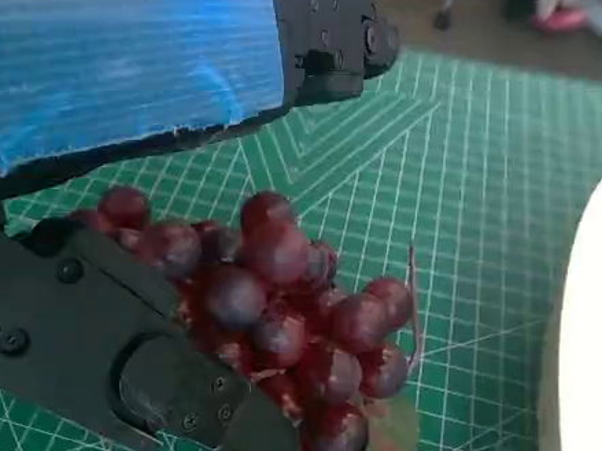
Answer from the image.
Judge whether the point at column 506, row 30 lies more than 1 m away from the camera.
1: No
2: Yes
2
Judge whether the point at column 540, row 411 lies more than 0.08 m away from the camera.
1: No
2: Yes
2
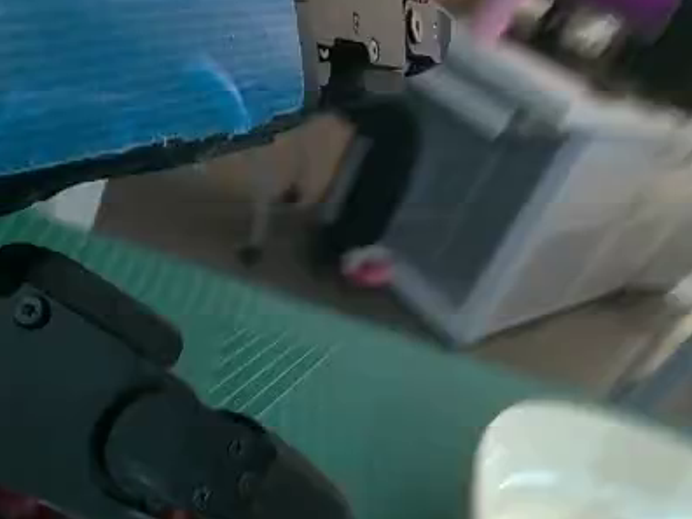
Judge whether the point at column 215, row 359 lies more than 0.7 m away from the camera.
1: No
2: Yes
1
Judge whether the point at column 560, row 69 lies more than 1 m away from the camera.
1: Yes
2: No
1
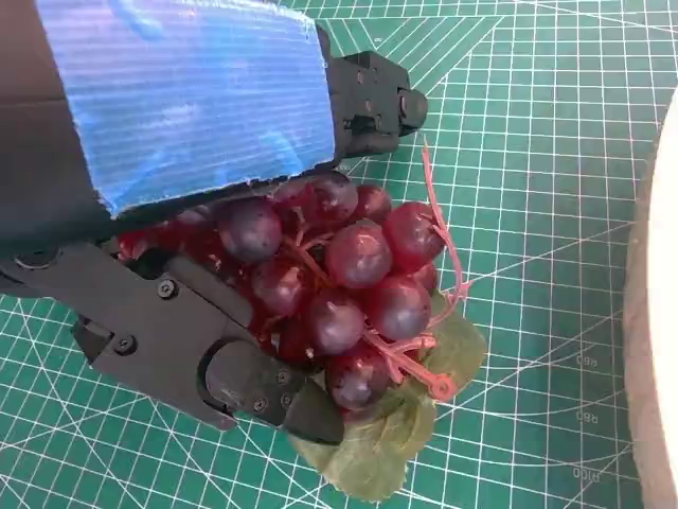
Judge whether the point at column 386, row 327 lies more than 0.15 m away from the camera.
1: Yes
2: No
2
Judge whether the point at column 70, row 421 lies more than 0.1 m away from the camera.
1: No
2: Yes
2
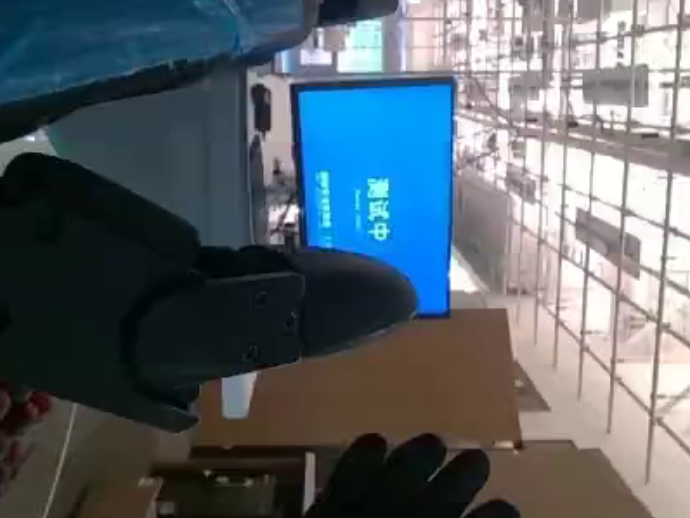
Judge whether the point at column 212, row 217 lies more than 1.8 m away from the camera.
1: No
2: Yes
1
Judge whether the point at column 311, row 210 lies more than 1.2 m away from the camera.
1: No
2: Yes
2
